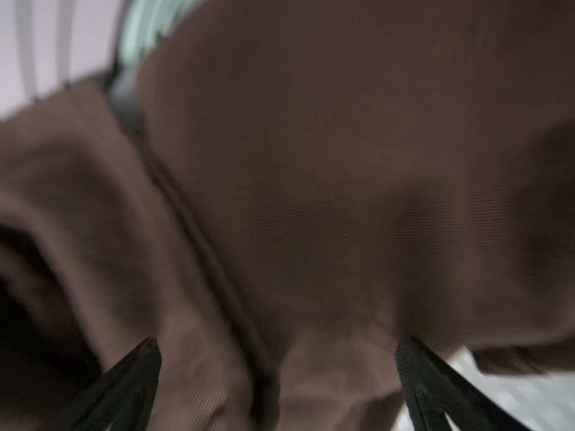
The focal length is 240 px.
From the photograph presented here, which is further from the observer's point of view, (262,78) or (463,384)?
(262,78)

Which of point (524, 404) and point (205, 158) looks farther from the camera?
point (524, 404)

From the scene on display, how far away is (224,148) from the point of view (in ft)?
0.350

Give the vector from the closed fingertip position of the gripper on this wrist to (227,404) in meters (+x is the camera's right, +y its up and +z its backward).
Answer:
(-0.019, -0.023, -0.004)

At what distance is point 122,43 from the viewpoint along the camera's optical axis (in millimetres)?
128

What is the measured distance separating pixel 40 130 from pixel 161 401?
143 millimetres

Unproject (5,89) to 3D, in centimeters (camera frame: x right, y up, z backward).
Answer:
(-14.3, 5.9, -11.5)

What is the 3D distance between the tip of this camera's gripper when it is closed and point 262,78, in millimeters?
104

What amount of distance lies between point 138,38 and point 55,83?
0.050 metres

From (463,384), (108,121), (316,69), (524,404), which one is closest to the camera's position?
(463,384)

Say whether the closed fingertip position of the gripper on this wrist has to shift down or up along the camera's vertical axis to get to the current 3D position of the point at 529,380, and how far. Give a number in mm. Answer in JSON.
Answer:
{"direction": "down", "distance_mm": 49}

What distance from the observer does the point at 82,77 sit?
13.0 cm

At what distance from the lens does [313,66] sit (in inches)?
3.87

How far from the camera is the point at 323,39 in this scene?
3.79 inches

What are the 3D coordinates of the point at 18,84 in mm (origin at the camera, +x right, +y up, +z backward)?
(-138, 62, -117)

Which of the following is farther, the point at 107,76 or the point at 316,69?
the point at 107,76

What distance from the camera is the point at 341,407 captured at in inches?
4.44

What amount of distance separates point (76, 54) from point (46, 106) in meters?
0.031

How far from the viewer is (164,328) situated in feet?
0.353

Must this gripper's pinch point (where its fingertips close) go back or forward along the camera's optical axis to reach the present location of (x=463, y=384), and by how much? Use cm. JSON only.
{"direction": "back", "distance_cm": 2.9}

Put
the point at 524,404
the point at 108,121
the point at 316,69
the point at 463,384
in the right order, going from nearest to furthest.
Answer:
1. the point at 463,384
2. the point at 316,69
3. the point at 108,121
4. the point at 524,404

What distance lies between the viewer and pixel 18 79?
115 millimetres

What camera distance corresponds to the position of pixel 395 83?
0.094m

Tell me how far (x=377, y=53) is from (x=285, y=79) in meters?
0.036

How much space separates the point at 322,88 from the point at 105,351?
0.141 m

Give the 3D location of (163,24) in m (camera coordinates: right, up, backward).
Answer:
(-0.070, 0.101, -0.131)

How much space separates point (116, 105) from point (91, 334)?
118 millimetres
